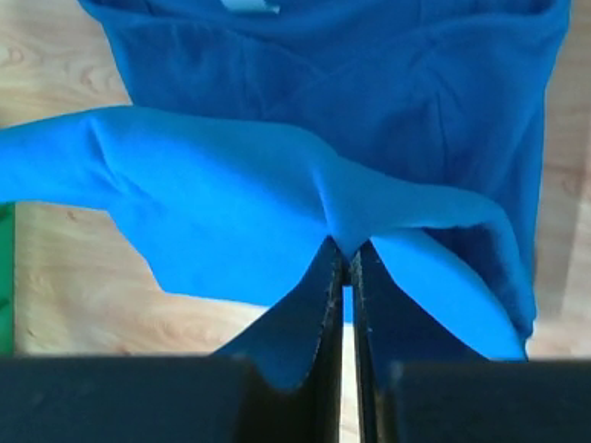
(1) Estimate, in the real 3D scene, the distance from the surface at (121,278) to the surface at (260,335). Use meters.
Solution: about 0.410 m
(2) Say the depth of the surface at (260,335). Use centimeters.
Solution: about 8.7 cm
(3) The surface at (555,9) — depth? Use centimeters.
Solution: about 19.9 cm
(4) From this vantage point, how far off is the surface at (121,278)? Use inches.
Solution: about 18.7 in
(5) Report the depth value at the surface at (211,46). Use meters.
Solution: about 0.294 m
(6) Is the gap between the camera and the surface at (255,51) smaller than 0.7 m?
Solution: yes
